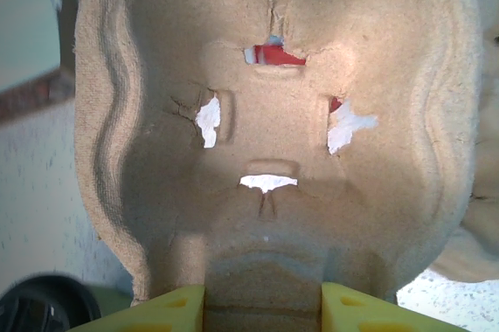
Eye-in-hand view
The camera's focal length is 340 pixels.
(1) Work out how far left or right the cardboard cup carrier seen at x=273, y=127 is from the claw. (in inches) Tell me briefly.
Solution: About 0.2 inches right, I think.
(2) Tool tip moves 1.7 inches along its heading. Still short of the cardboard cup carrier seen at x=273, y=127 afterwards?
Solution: Yes.
